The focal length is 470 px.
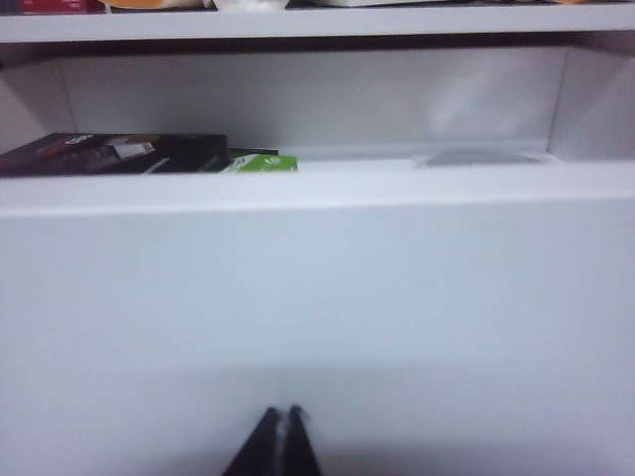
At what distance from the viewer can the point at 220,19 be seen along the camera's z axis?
355 millimetres

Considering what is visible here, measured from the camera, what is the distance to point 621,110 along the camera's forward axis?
0.400 meters

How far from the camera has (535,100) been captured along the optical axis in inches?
19.24

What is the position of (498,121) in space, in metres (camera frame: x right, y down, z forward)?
(0.193, -0.124, 0.496)

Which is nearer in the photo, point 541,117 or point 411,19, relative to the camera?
point 411,19

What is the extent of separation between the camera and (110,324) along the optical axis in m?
0.090

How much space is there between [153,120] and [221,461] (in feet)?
1.404

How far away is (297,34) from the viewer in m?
0.358

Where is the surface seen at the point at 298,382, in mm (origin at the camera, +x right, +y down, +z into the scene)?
(-4, 30, 96)

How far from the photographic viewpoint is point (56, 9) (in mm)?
456

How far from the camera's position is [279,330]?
91 millimetres

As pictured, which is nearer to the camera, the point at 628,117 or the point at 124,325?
the point at 124,325

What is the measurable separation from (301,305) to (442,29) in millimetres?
335

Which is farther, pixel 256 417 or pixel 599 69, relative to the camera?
pixel 599 69

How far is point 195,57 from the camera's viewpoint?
1.475 feet

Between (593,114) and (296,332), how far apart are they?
45.4 cm

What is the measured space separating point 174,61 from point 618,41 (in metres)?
0.404
